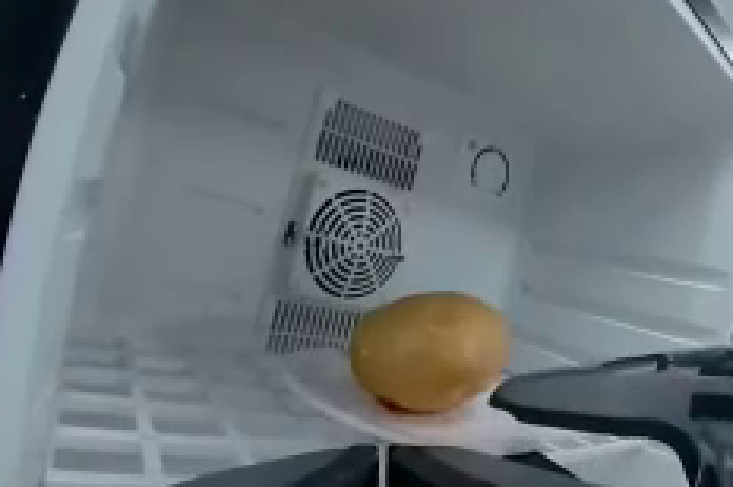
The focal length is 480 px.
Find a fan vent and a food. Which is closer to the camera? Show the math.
Fan vent: at (364, 143), depth: about 35.4 cm
Food: at (428, 352), depth: about 22.5 cm
Comparison: 22.5 < 35.4
Closer: food
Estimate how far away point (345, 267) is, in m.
0.354
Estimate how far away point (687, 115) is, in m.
0.294
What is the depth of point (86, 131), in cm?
8.8
